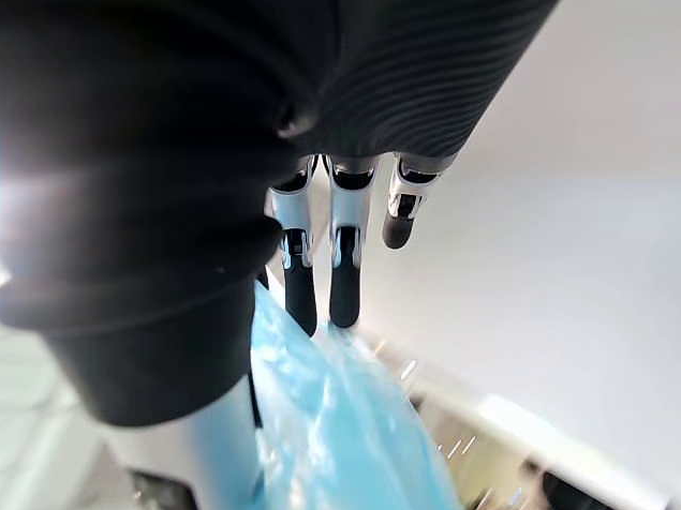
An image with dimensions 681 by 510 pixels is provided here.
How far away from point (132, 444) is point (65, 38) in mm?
67

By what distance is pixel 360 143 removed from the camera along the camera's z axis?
0.08 meters

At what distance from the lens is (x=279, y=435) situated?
0.420 feet

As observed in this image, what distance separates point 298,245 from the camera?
0.472ft

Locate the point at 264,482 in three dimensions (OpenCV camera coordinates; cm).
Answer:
(-2.0, 6.0, 8.2)

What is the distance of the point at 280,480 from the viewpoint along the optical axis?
0.348ft

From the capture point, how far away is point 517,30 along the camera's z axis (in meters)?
0.06

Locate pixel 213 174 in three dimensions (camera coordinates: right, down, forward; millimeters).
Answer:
(-20, -13, 51)

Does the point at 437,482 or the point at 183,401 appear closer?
the point at 183,401

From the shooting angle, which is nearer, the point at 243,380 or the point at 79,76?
the point at 79,76

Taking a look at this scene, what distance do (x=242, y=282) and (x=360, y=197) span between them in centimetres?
8.7

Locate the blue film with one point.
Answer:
[341, 428]

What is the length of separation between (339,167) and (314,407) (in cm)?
10.3

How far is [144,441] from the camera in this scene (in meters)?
0.06

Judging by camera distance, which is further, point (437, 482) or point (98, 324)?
point (437, 482)

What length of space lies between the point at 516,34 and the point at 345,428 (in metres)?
0.14

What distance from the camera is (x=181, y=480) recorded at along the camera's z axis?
0.213 feet

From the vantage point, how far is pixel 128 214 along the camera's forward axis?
0.05 metres
